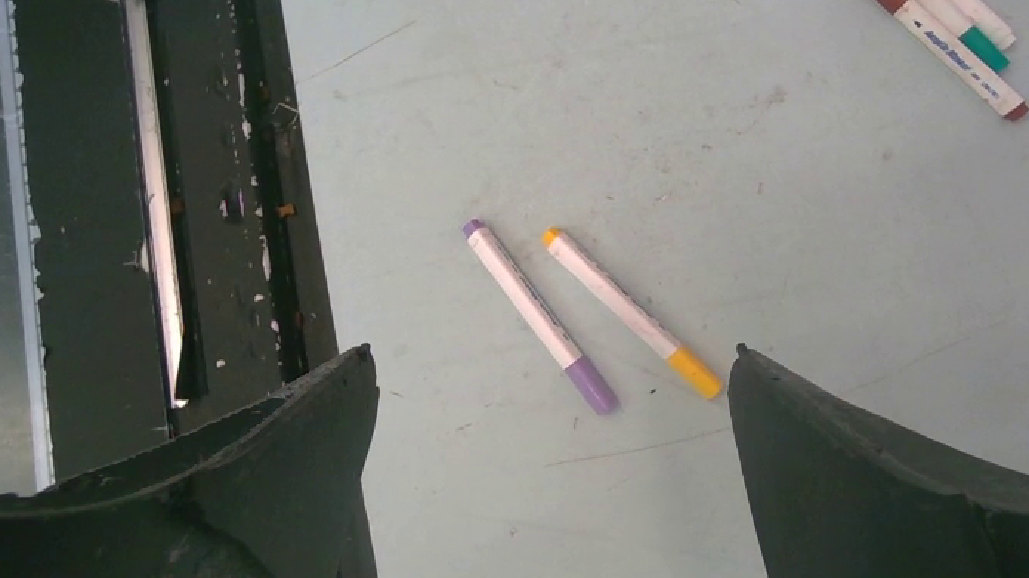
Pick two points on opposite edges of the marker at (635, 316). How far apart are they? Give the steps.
Actual size ≈ 12.2 cm
Edges: (546, 232), (716, 392)
Size in the image = √((716 − 546)² + (392 − 232)²) = 233 px
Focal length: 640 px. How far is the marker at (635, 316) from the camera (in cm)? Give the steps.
Depth = focal length × actual size / size in the image = 640 × 12.2 / 233 = 33.5 cm
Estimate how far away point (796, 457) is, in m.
0.11
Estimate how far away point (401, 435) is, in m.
0.33
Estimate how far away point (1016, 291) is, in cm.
35.2
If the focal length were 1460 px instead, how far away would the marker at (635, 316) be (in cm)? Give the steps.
Depth = focal length × actual size / size in the image = 1460 × 12.2 / 233 = 76.4 cm
